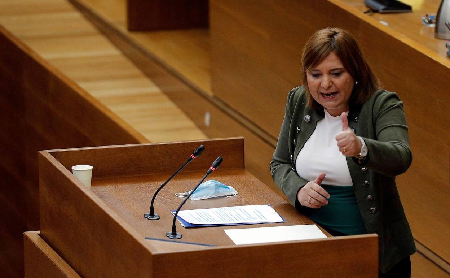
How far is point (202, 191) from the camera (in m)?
9.903
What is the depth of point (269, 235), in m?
9.556
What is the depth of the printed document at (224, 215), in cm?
970.4
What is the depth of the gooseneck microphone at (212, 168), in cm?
950.8
